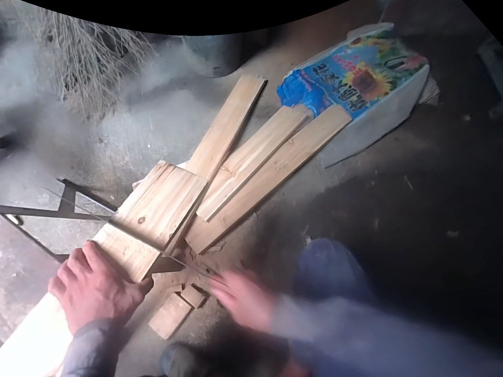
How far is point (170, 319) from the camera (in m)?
0.81
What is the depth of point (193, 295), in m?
0.83
